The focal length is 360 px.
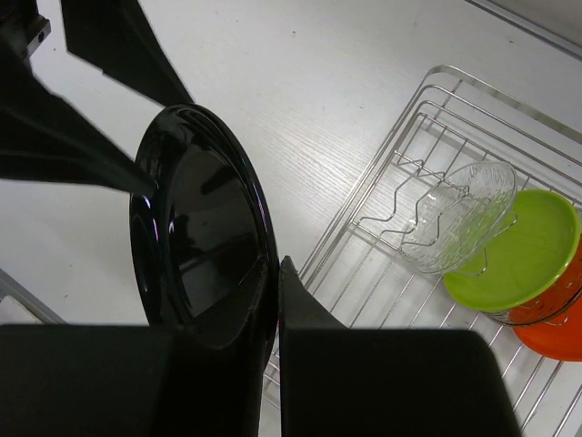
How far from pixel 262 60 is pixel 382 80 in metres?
0.175

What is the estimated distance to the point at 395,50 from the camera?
19.73 inches

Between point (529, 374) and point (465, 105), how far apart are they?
35.6 centimetres

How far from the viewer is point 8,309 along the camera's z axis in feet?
1.654

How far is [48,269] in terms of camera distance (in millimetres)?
512

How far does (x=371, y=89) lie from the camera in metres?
0.498

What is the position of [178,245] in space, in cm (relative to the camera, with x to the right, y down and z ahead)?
(-6.7, 1.3, 21.1)

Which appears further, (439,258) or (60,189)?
(60,189)

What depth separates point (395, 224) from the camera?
0.473 m

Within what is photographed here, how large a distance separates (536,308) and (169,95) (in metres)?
0.355

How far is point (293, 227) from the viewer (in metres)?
0.486

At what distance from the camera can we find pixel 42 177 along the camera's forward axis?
17.7 cm

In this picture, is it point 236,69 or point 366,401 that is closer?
point 366,401

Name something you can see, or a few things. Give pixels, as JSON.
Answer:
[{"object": "rack", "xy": [455, 81]}, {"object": "clear plate", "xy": [458, 224]}]

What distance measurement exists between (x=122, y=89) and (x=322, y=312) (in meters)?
0.565

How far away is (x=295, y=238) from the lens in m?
0.484

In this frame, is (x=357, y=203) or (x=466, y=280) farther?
(x=357, y=203)

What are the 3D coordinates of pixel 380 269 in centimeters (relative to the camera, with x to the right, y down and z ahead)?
(11.7, 6.0, 46.8)
